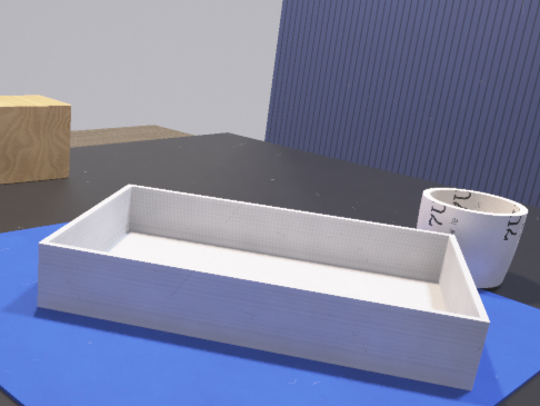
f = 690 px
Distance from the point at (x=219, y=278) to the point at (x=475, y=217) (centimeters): 18.4 cm
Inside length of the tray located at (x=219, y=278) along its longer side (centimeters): 19.7 cm
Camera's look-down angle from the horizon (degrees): 15 degrees
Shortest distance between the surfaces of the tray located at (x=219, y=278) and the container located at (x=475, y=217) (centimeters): 0.5 cm
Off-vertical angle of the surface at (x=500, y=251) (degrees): 4 degrees
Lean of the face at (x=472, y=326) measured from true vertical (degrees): 1 degree
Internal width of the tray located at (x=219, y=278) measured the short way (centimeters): 12.5 cm
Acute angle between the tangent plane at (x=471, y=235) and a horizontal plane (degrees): 88 degrees
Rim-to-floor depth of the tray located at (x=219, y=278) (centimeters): 3.0 cm
